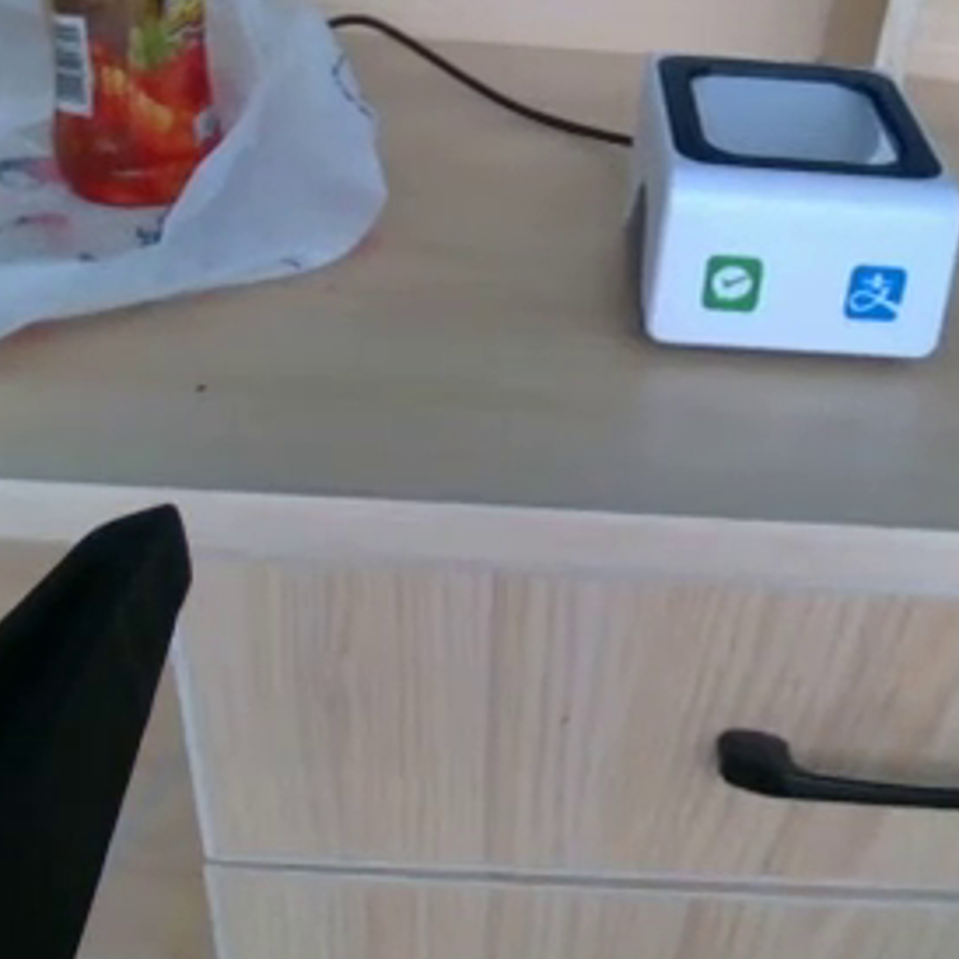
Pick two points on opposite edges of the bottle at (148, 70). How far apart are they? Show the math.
Real size ≈ 5.4 cm
Opposite edges: (56, 72), (206, 69)
Size in the image = √((206 − 56)² + (72 − 69)²) = 150 px
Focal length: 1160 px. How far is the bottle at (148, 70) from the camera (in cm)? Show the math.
Depth = focal length × real size / size in the image = 1160 × 5.4 / 150 = 41.8 cm
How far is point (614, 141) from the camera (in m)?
0.559
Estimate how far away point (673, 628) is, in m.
0.331
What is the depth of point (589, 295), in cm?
41.4
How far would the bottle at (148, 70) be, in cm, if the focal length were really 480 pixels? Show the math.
Depth = focal length × real size / size in the image = 480 × 5.4 / 150 = 17.3 cm
